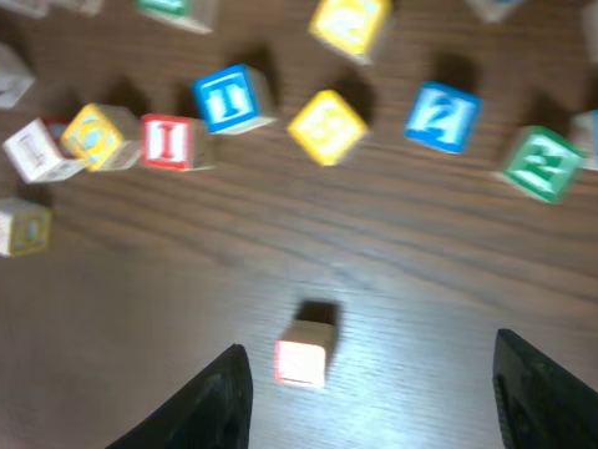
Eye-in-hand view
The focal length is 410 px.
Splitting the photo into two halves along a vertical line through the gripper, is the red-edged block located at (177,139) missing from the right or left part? right
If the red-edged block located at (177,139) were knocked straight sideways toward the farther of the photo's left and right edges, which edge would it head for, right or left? right
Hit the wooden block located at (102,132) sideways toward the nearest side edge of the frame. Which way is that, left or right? left
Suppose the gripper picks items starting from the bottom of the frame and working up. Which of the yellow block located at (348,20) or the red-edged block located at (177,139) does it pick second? the yellow block
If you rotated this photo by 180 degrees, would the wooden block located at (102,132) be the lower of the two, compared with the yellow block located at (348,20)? no
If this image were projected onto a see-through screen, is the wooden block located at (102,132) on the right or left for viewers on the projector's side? left
